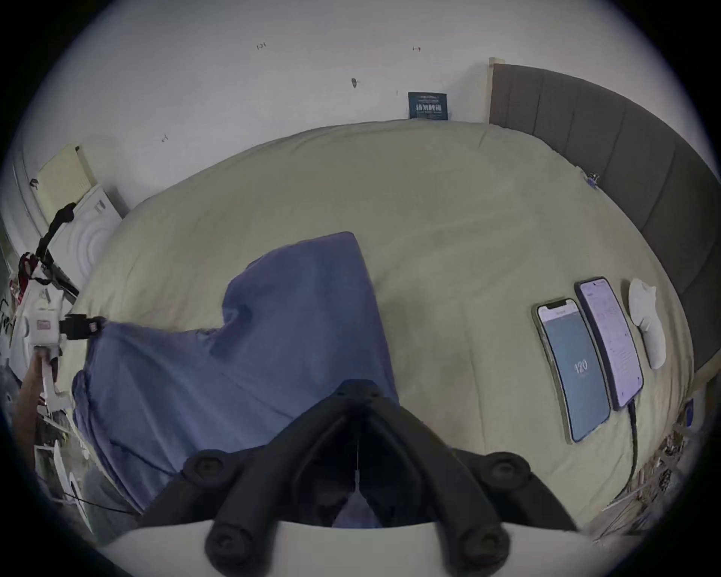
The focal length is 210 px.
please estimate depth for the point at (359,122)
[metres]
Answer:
0.736
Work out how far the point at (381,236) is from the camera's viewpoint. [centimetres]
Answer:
24.2
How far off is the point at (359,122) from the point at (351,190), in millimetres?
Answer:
701
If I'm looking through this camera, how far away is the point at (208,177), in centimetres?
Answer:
58.2
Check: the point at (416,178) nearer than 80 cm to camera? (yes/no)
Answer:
Yes
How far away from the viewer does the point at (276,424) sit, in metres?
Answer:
0.144
